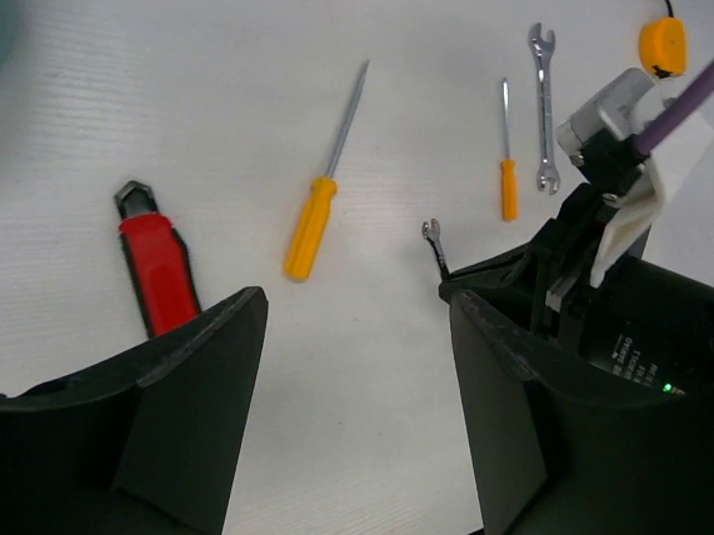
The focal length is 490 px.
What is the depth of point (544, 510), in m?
0.074
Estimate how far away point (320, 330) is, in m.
0.330
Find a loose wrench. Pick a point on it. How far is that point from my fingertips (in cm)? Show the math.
Where the fingertips would meet: pixel (358, 298), depth ≈ 14.9 cm
Loose wrench: pixel (543, 104), depth ≈ 43.1 cm
Ahead = object depth − fingertip depth = 43.1 − 14.9 = 28.2 cm
Right of the fingertips ≈ 15.3 cm
Down from the fingertips ≈ -14.0 cm
Straight-line distance = √(ahead² + right² + down²) = √(28.2² + 15.3² + (-14.0)²) = 35.0 cm
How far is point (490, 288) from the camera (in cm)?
25.9
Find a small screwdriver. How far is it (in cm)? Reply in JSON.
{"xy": [508, 173], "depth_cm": 40.5}
